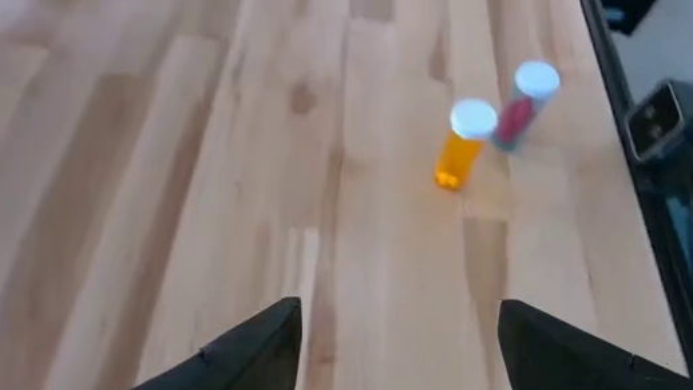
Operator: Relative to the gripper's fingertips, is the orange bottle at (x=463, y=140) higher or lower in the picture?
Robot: The orange bottle at (x=463, y=140) is higher in the picture.
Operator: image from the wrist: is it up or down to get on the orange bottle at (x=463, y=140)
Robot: Seen from the hand camera, aiming at the orange bottle at (x=463, y=140) calls for a shift up.
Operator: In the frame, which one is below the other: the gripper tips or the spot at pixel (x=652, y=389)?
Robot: In the frame, the spot at pixel (x=652, y=389) is below the gripper tips.
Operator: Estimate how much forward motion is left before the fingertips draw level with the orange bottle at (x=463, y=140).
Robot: Looking down the gripper's axis, the fingertips are behind the orange bottle at (x=463, y=140) by 16.8cm.
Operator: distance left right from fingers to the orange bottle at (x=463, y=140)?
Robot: The left/right displacement of the orange bottle at (x=463, y=140) relative to the tool tip is 4.5cm right.
